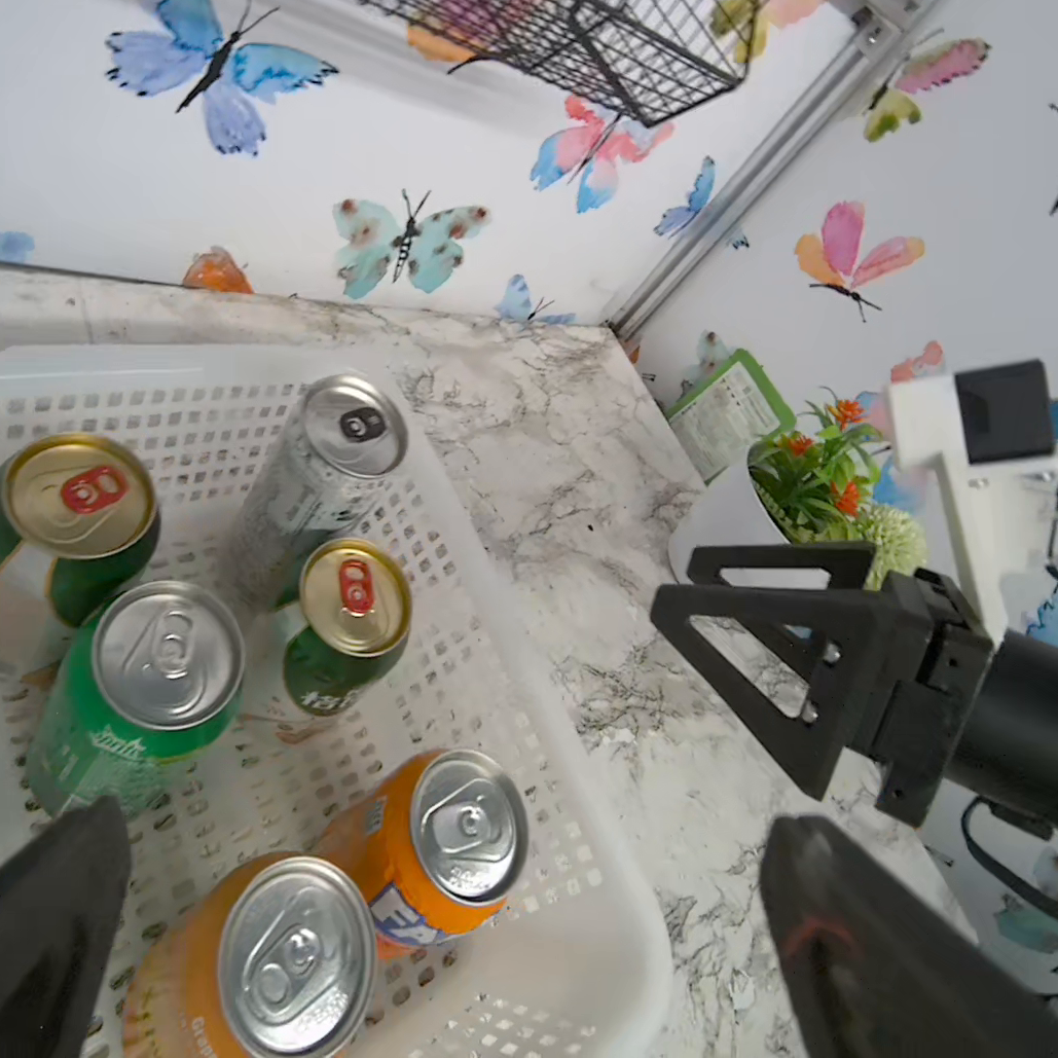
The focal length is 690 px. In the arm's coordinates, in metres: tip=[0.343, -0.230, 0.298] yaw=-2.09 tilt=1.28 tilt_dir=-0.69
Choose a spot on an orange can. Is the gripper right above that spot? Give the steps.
Orange can: pixel (429, 845)
Going straight down, the gripper lands at: (93, 1053)
Error right in the picture ≈ 0.085 m
Error up in the picture ≈ 0.053 m
Picture right, in the arm's axes = (cos(yaw), sin(yaw)) = (cos(-2.09), sin(-2.09)) = (-0.496, -0.868)
Picture up, in the arm's axes = (-sin(yaw), cos(yaw)) = (0.868, -0.496)
Move = error right × picture right + error up × picture up = 0.085 × (-0.496, -0.868) + 0.053 × (0.868, -0.496) = (0.004, -0.100) m
New position = tip + move = (0.343, -0.230) + (0.004, -0.100) = (0.347, -0.330) m
Length of the move = √(0.004² + (-0.100)²) = 0.100 m
Lined up (within 0.02 m)? 0.100 ≥ 0.02, so no
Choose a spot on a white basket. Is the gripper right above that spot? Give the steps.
White basket: pixel (552, 983)
Going straight down, the gripper lands at: (93, 1053)
Error right in the picture ≈ 0.185 m
Error up in the picture ≈ 0.027 m
Picture right, in the arm's axes = (cos(yaw), sin(yaw)) = (cos(-2.09), sin(-2.09)) = (-0.496, -0.868)
Picture up, in the arm's axes = (-sin(yaw), cos(yaw)) = (0.868, -0.496)
Move = error right × picture right + error up × picture up = 0.185 × (-0.496, -0.868) + 0.027 × (0.868, -0.496) = (-0.068, -0.174) m
New position = tip + move = (0.343, -0.230) + (-0.068, -0.174) = (0.275, -0.404) m
Length of the move = √((-0.068)² + (-0.174)²) = 0.187 m
Lined up (within 0.02 m)? 0.187 ≥ 0.02, so no
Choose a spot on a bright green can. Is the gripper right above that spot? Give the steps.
Bright green can: pixel (148, 683)
Going straight down, the gripper lands at: (93, 1053)
Error right in the picture ≈ -0.029 m (measured in the arm's xy plane; from this camera angle, the point appears right of the landing spot)
Error up in the picture ≈ 0.086 m
Picture right, in the arm's axes = (cos(yaw), sin(yaw)) = (cos(-2.09), sin(-2.09)) = (-0.496, -0.868)
Picture up, in the arm's axes = (-sin(yaw), cos(yaw)) = (0.868, -0.496)
Move = error right × picture right + error up × picture up = -0.029 × (-0.496, -0.868) + 0.086 × (0.868, -0.496) = (0.089, -0.017) m
New position = tip + move = (0.343, -0.230) + (0.089, -0.017) = (0.432, -0.247) m
Length of the move = √(0.089² + (-0.017)²) = 0.091 m
Lined up (within 0.02 m)? 0.091 ≥ 0.02, so no
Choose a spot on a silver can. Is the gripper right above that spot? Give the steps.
Silver can: pixel (340, 447)
Going straight down, the gripper lands at: (93, 1053)
Error right in the picture ≈ 0.018 m
Error up in the picture ≈ 0.188 m
Picture right, in the arm's axes = (cos(yaw), sin(yaw)) = (cos(-2.09), sin(-2.09)) = (-0.496, -0.868)
Picture up, in the arm's axes = (-sin(yaw), cos(yaw)) = (0.868, -0.496)
Move = error right × picture right + error up × picture up = 0.018 × (-0.496, -0.868) + 0.188 × (0.868, -0.496) = (0.154, -0.109) m
New position = tip + move = (0.343, -0.230) + (0.154, -0.109) = (0.497, -0.339) m
Length of the move = √(0.154² + (-0.109)²) = 0.189 m
Lined up (within 0.02 m)? 0.189 ≥ 0.02, so no
